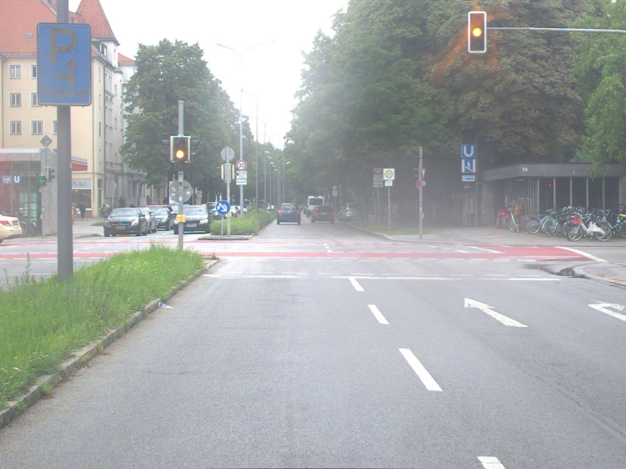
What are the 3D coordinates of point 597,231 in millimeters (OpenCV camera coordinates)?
(10973, -101, 51797)

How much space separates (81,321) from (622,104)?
40532 mm

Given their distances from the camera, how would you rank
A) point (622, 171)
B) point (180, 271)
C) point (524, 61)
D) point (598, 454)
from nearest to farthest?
point (598, 454), point (180, 271), point (622, 171), point (524, 61)

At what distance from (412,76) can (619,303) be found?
5513 centimetres

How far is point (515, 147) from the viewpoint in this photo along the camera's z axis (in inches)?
2789

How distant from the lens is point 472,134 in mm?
73194

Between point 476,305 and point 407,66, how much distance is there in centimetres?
5652

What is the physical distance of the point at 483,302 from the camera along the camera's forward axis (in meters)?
21.0

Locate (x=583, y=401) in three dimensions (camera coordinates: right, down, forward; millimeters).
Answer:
(2120, 1300, 10531)

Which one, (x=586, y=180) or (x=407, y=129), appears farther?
(x=407, y=129)

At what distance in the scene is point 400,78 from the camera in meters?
71.3

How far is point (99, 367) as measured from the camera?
39.3ft

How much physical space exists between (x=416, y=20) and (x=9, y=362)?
67982 mm

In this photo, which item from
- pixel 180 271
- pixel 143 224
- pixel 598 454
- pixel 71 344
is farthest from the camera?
pixel 143 224

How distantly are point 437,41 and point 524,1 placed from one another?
6387 millimetres

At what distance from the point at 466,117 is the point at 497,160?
10.1ft

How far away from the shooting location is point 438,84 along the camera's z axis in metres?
74.3

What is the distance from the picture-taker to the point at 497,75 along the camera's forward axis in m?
71.8

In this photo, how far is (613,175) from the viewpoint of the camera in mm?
59439

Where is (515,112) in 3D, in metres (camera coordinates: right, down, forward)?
(10.55, -6.31, 69.94)

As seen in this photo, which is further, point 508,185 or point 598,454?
point 508,185

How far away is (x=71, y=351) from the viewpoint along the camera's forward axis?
37.6 feet

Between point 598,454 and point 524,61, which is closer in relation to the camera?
point 598,454
